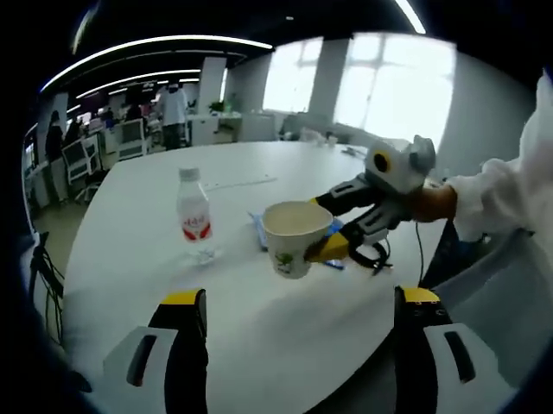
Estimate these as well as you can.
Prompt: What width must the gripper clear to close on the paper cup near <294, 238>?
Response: Probably around 0.061 meters.

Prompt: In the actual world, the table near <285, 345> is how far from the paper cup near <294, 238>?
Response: 0.161 meters

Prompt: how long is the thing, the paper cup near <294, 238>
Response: Estimated 0.092 meters.

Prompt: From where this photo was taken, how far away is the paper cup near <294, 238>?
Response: Its depth is about 0.180 meters.

